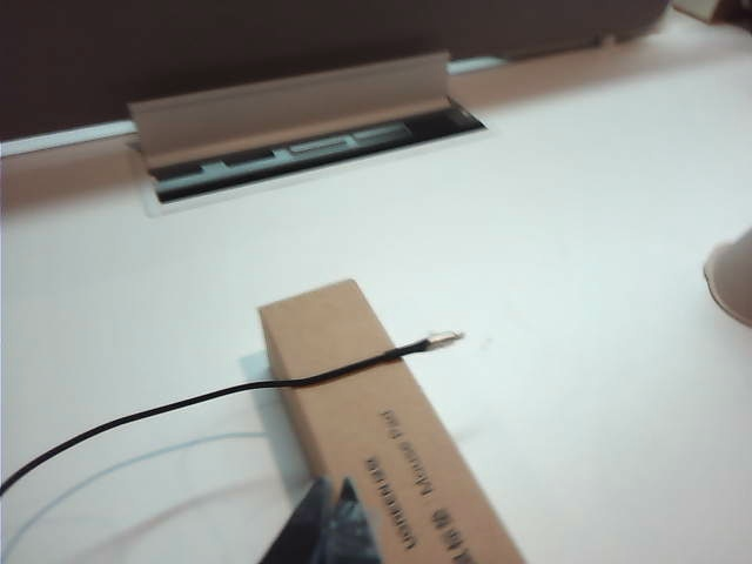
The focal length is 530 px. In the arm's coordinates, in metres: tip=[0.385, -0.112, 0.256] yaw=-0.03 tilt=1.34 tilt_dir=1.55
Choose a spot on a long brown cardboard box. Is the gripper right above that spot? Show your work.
Long brown cardboard box: pixel (376, 436)
Where the gripper would land: below the picture
Offset right in the picture: about 0.004 m
Offset up in the picture: about 0.108 m
Picture right, in the arm's axes = (cos(yaw), sin(yaw)) = (cos(-0.03), sin(-0.03)) = (1.000, -0.030)
Picture up, in the arm's axes = (-sin(yaw), cos(yaw)) = (0.030, 1.000)
Move = offset right * picture right + offset up * picture up = 0.004 * (1.000, -0.030) + 0.108 * (0.030, 1.000) = (0.007, 0.108) m
Target = tip + move = (0.385, -0.112) + (0.007, 0.108) = (0.392, -0.004) m
Distance to move = sqrt(0.007^2 + 0.108^2) = 0.108 m
Lined up (within 0.02 m)? 0.108 >= 0.02, so no
